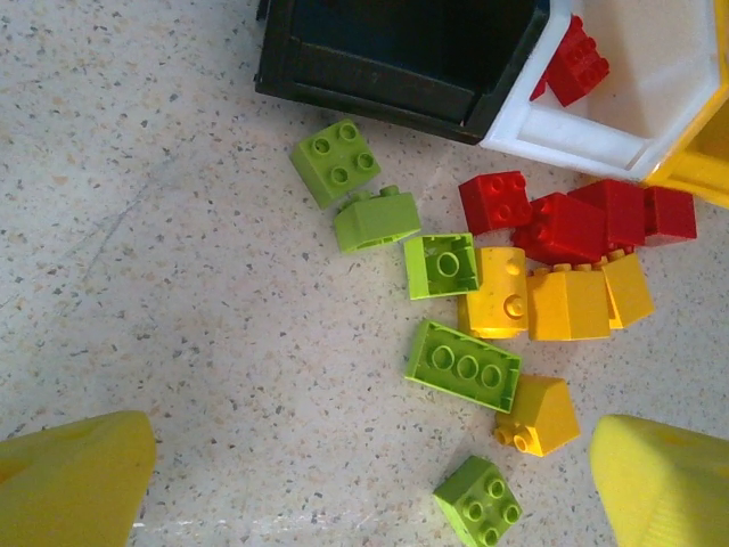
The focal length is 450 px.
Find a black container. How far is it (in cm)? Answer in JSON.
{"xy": [441, 40], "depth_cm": 26.4}
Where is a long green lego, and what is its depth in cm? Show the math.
Position in the image: (335, 162)
Opposite edges: (303, 181), (365, 142)
Apparent span = √((365 − 303)² + (181 − 142)²) = 73 px
Physical span ≈ 3.6 cm
Depth = focal length × physical span / apparent span = 450 × 3.6 / 73 = 22.2 cm
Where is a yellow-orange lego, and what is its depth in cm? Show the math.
Position in the image: (540, 424)
Opposite edges: (533, 454), (544, 376)
Apparent span = √((544 − 533)² + (454 − 376)²) = 79 px
Physical span ≈ 4.1 cm
Depth = focal length × physical span / apparent span = 450 × 4.1 / 79 = 23.4 cm
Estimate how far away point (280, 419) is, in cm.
20.7
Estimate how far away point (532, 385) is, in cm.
23.9
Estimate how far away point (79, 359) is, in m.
0.180
